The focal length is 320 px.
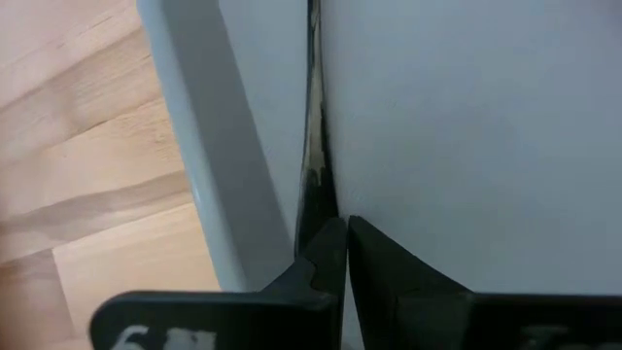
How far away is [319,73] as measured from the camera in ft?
0.37

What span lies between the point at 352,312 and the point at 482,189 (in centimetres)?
6.1

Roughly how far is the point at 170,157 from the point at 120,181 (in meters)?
0.03

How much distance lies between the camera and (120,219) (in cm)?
14.3

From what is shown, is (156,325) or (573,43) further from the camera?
(573,43)

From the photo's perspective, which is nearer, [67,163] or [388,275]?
[388,275]

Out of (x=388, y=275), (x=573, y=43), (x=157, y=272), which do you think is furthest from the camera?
(x=157, y=272)

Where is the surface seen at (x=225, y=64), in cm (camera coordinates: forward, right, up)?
(11.8, -3.3, 4.3)

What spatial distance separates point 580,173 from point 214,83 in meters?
0.12

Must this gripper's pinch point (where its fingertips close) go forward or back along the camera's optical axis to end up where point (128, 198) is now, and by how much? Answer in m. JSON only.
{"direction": "forward", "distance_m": 0.031}

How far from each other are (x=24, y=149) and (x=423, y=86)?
0.617ft

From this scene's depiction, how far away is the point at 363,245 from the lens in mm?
82

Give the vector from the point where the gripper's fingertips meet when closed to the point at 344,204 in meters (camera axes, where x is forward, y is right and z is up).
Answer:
(0.004, 0.001, 0.010)

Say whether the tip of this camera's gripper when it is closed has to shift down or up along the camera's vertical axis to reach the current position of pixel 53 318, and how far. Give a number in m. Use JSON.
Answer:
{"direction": "down", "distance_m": 0.050}

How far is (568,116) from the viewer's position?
0.10 m

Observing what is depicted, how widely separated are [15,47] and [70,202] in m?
0.08

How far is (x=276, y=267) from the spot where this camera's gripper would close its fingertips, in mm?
27

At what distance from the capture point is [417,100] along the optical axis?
10.7 centimetres

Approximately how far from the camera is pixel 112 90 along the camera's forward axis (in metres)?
0.14

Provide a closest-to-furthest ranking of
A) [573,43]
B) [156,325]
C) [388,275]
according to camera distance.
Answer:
[156,325] < [388,275] < [573,43]

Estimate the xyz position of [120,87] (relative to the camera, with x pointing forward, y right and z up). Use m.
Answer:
(0.140, -0.086, 0.040)

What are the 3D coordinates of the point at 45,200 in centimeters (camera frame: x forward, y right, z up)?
(15.3, -13.2, -1.1)

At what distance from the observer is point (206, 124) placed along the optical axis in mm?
109

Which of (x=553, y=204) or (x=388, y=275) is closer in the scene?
(x=388, y=275)

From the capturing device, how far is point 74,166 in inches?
5.82

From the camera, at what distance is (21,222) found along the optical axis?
0.16 m

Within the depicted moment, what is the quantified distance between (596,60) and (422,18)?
0.05 m
